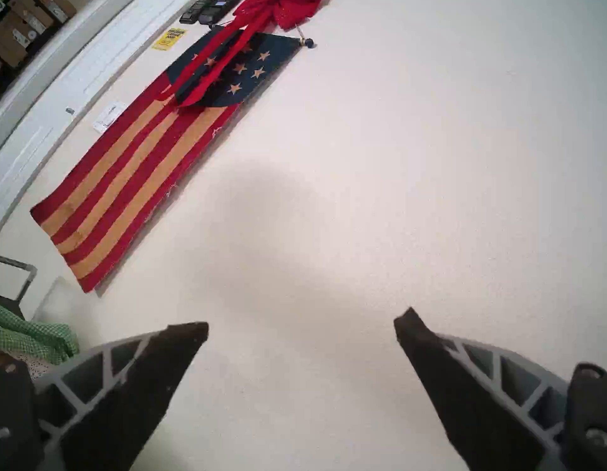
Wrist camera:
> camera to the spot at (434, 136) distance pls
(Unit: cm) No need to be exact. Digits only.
50
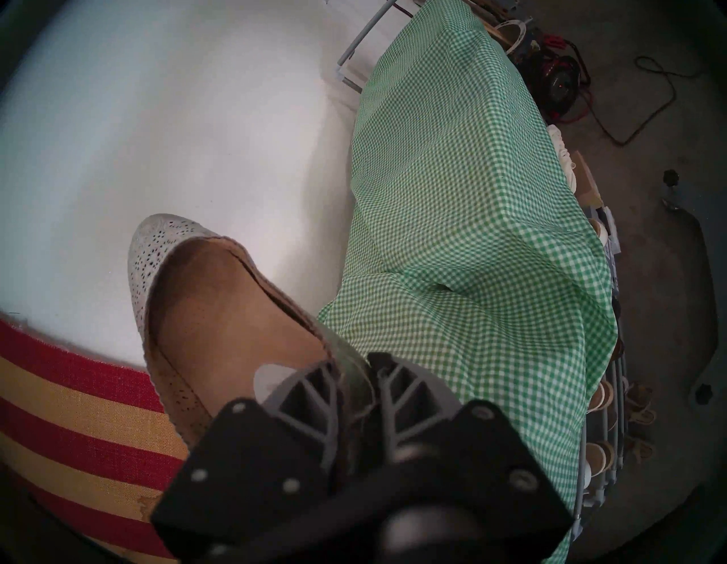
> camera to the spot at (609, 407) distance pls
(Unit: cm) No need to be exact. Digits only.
47
